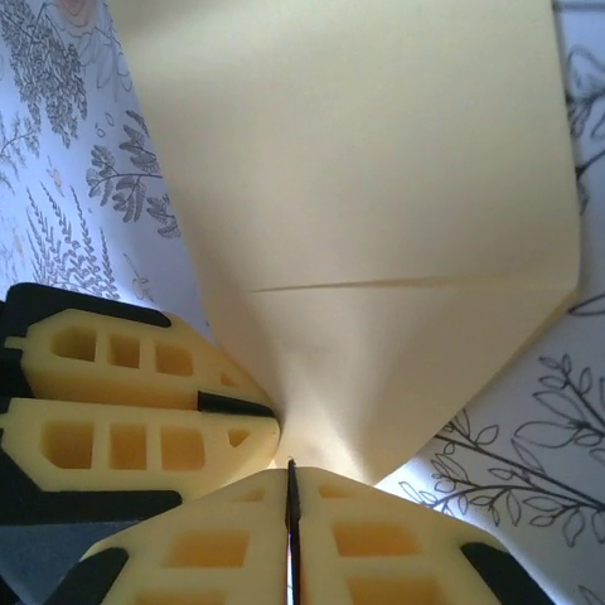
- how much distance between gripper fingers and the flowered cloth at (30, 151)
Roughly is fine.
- Close to 21 centimeters.
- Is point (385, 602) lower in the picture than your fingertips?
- Yes.
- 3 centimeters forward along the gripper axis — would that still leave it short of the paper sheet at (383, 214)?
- no
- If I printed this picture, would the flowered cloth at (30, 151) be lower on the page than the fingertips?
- No.
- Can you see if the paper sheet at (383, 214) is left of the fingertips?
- no
